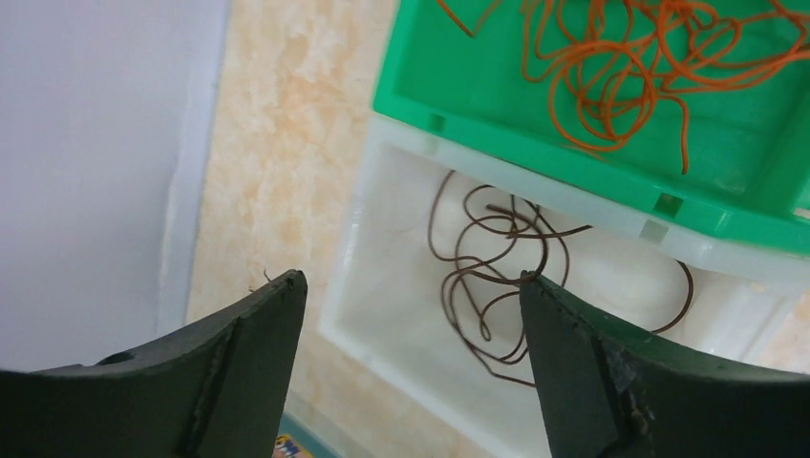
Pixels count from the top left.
Is the gripper to the right or left of the teal tray at 454,90 in the image?
A) left B) right
A)
To get to the teal tray at 454,90, what vertical direction in the photo does the white bin at 383,322 need to move in?
A) up B) down
A)
In which horizontal direction in the image should the gripper be moved to line up with the white bin at 383,322?
A) left B) right
A)
